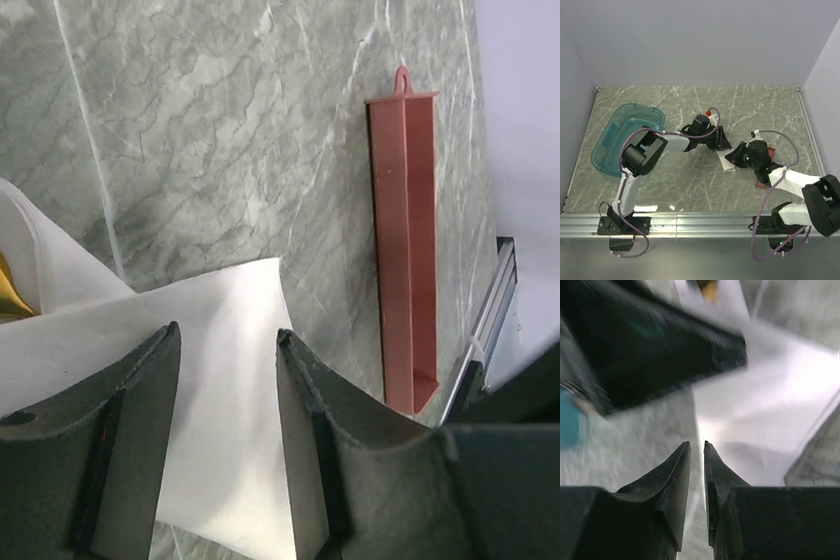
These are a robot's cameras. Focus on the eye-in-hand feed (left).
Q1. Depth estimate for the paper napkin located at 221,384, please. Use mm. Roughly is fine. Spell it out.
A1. one hundred sixty-nine millimetres

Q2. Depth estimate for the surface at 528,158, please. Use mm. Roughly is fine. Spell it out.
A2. five hundred eighteen millimetres

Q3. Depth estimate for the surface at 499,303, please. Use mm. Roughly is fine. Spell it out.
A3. five hundred sixty-eight millimetres

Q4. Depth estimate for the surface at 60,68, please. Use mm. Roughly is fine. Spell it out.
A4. one hundred twenty-two millimetres

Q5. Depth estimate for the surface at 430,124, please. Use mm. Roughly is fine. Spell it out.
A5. two hundred eighty-one millimetres

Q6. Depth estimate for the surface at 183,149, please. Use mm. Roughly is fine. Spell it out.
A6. one hundred fifty-nine millimetres

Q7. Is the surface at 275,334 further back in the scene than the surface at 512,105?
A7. nope

